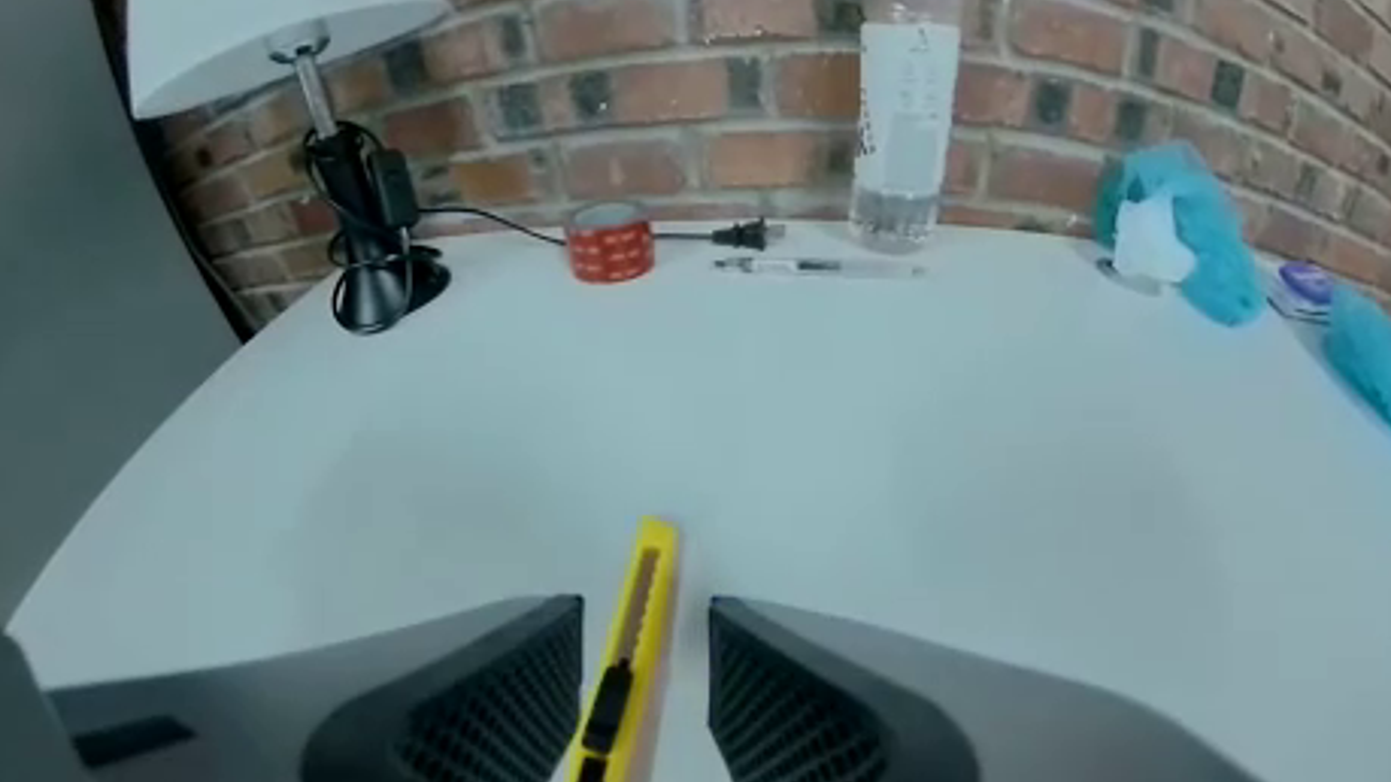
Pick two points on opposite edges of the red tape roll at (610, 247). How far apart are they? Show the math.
Actual span ≈ 5.8 cm
Opposite edges: (568, 243), (653, 243)
Span in pixels = 653 − 568 = 85 px
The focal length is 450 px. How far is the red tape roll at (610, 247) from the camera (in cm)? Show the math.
Depth = focal length × actual span / span in pixels = 450 × 5.8 / 85 = 30.7 cm
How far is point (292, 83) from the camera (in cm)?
35.6
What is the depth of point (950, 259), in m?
0.295
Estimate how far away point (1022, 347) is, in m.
0.216
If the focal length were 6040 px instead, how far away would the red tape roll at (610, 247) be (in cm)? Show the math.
Depth = focal length × actual span / span in pixels = 6040 × 5.8 / 85 = 412.1 cm
